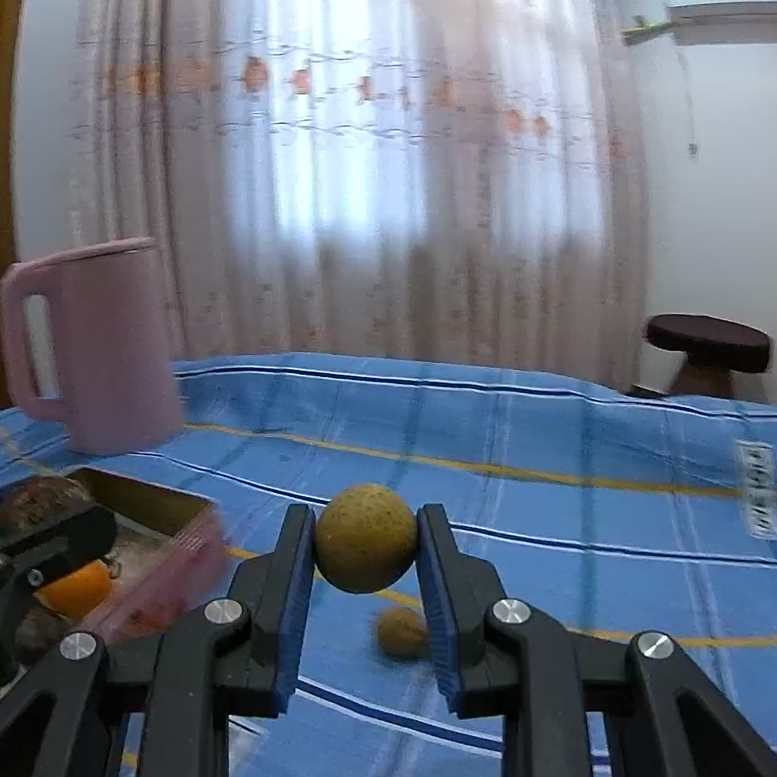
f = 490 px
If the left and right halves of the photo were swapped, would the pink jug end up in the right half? Yes
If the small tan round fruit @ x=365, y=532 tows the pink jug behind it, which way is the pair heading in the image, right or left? Right
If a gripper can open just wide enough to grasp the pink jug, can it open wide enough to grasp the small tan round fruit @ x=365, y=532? Yes
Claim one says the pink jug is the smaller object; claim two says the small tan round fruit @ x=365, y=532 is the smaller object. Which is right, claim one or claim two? Claim two
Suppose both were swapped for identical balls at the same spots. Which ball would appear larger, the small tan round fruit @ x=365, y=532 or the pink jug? The small tan round fruit
